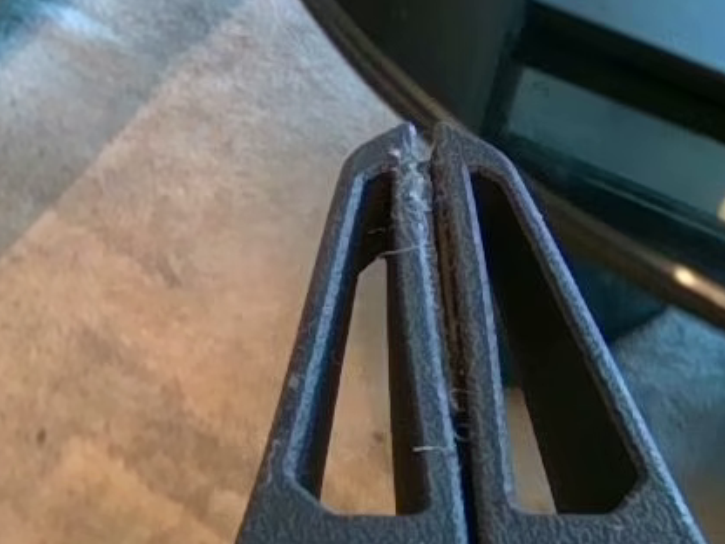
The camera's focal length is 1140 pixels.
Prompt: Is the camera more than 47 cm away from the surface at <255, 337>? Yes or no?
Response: yes

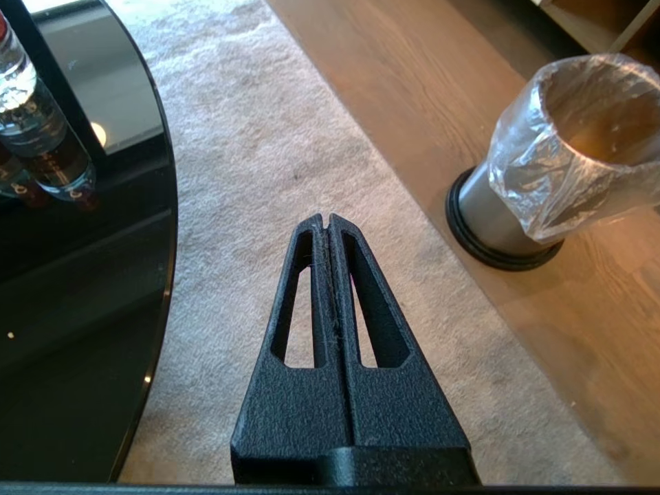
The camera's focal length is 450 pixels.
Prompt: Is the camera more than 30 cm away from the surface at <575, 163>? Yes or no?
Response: yes

